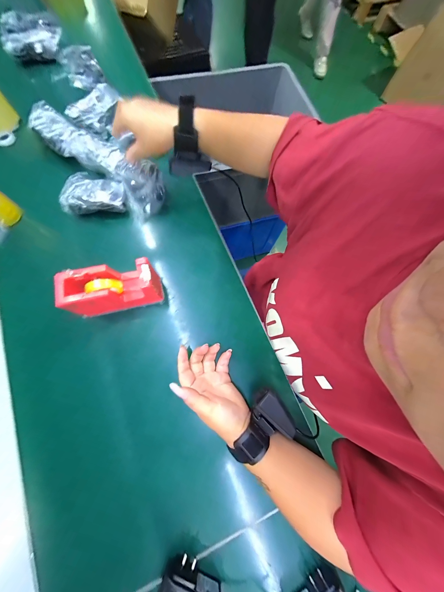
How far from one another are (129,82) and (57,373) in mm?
1139

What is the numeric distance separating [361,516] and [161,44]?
1865mm

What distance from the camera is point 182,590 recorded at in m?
0.236

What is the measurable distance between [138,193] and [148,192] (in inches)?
0.85

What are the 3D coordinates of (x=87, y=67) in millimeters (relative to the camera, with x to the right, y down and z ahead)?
(-312, -532, 469)

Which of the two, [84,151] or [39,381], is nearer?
[39,381]

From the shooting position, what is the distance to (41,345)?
348 millimetres

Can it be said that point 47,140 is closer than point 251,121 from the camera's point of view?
No

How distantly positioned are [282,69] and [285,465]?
109.6 cm

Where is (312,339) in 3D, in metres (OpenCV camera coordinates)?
(0.113, 0.054, 0.250)

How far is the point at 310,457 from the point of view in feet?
0.896

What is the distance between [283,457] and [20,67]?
98.5 cm

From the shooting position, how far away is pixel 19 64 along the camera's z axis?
487 millimetres

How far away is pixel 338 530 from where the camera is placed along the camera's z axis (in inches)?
8.60

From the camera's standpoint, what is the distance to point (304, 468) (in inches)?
10.21

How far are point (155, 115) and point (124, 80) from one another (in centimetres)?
88.6

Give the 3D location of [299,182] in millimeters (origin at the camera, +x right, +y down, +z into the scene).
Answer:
(95, -140, 249)

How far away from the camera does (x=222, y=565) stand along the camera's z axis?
0.888ft

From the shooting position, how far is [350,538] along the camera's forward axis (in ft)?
0.689

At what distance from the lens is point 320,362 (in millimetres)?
244

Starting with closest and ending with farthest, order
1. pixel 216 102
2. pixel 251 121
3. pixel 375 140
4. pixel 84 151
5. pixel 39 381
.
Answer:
pixel 375 140
pixel 251 121
pixel 39 381
pixel 84 151
pixel 216 102

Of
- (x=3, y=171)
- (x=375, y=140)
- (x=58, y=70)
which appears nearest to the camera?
(x=375, y=140)

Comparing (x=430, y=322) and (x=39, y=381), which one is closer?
(x=430, y=322)
